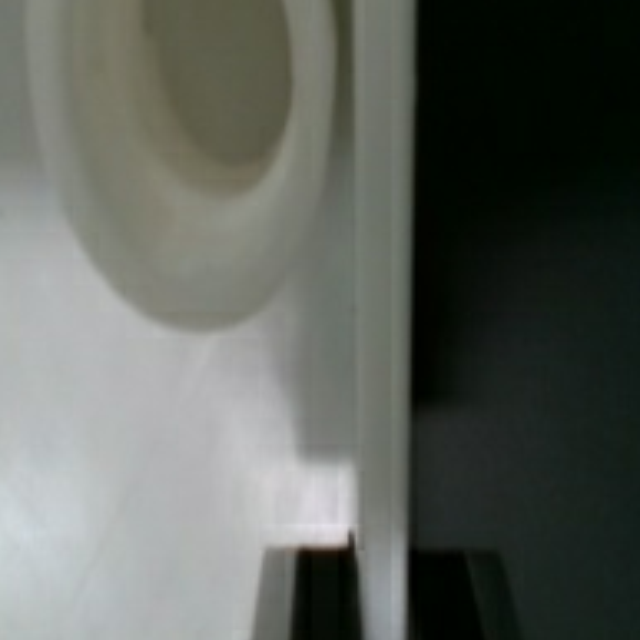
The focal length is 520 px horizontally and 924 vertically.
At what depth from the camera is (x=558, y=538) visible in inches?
4.89

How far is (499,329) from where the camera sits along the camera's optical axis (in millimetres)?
114

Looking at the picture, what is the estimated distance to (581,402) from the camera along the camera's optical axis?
4.58 inches

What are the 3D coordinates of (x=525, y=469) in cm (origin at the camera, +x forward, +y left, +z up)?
(12.1, -4.8, -2.0)

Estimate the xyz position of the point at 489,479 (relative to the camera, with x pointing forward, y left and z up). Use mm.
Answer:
(122, -40, -21)

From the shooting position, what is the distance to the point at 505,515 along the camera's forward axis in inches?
4.88

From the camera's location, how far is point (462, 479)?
0.123 metres

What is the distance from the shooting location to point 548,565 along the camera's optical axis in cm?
12.6

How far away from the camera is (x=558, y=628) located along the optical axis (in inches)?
5.11

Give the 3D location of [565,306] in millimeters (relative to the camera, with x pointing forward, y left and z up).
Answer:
(112, -53, 2)

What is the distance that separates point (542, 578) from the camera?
0.417 feet

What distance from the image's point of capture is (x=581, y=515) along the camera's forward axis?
12.2 cm
